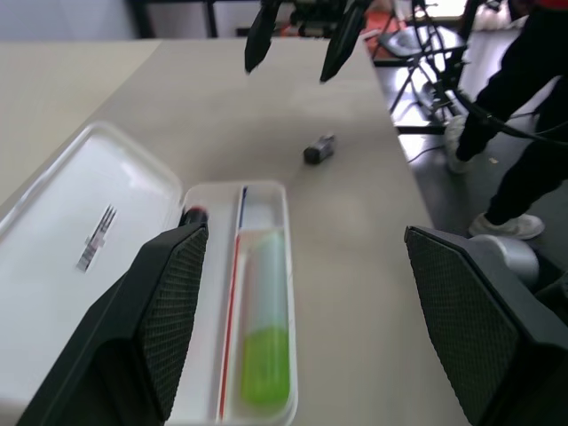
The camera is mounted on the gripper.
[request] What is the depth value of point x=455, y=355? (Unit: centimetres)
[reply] 7.4 cm
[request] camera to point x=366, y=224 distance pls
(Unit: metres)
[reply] 0.285 m
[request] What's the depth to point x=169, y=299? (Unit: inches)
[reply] 2.8 in
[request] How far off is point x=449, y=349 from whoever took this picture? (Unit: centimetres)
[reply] 7.7 cm
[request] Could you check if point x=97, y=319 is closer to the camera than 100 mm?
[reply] yes
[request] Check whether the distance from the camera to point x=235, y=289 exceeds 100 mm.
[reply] yes
